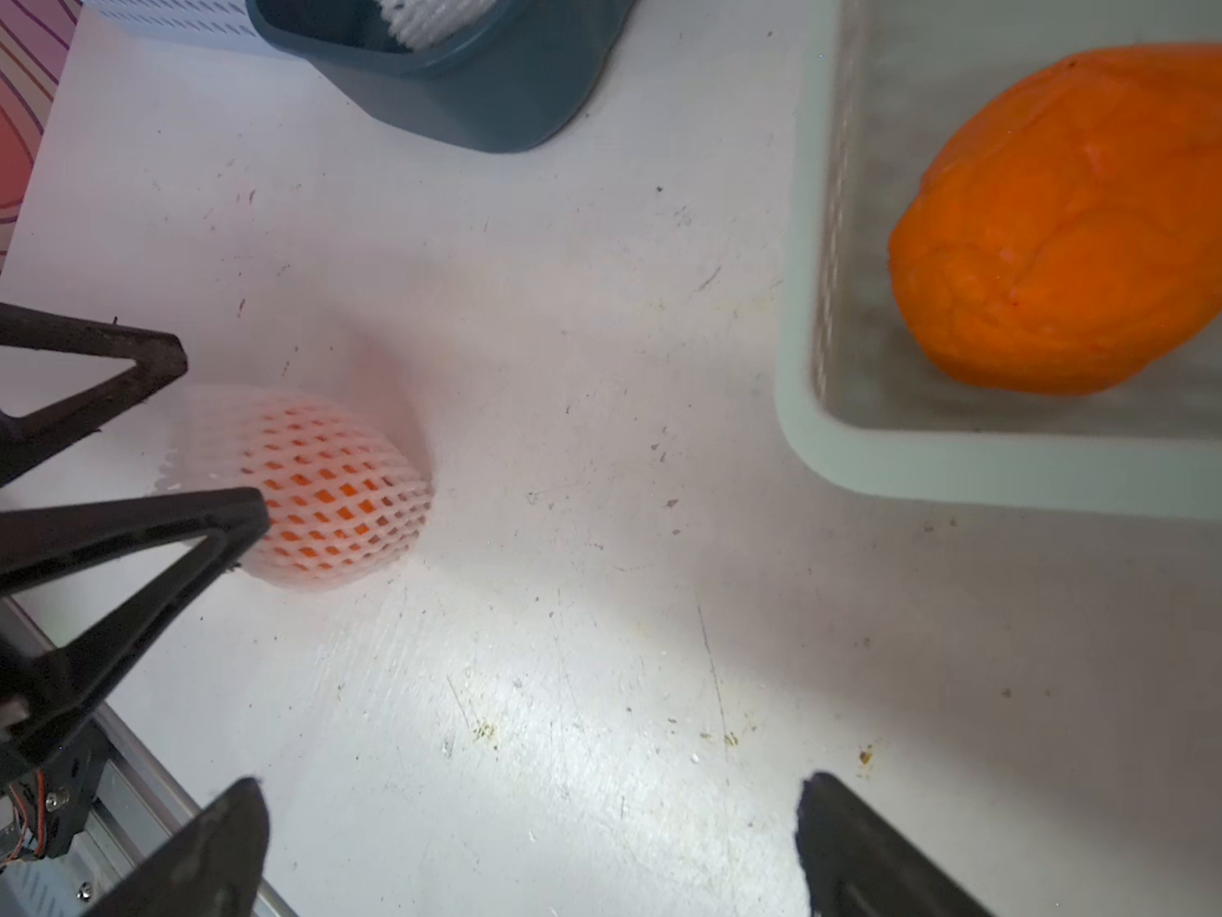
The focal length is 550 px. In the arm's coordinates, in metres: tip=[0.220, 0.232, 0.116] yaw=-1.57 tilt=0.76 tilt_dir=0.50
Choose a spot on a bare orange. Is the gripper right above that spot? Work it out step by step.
Bare orange: at (1092, 223)
Where the gripper would land: (671, 707)
Gap right in the image ≈ 0.101 m
Gap up in the image ≈ 0.103 m
Image right, in the arm's axes = (cos(yaw), sin(yaw)) = (cos(-1.57), sin(-1.57)) = (0.001, -1.000)
Image up, in the arm's axes = (-sin(yaw), cos(yaw)) = (1.000, 0.001)
Move = gap right × image right + gap up × image up = 0.101 × (0.001, -1.000) + 0.103 × (1.000, 0.001) = (0.103, -0.101) m
Goal = tip + move = (0.220, 0.232) + (0.103, -0.101) = (0.323, 0.131) m
Length of the move = √(0.103² + (-0.101)²) = 0.144 m
Lined up (within 0.02 m)? 0.144 ≥ 0.02, so no
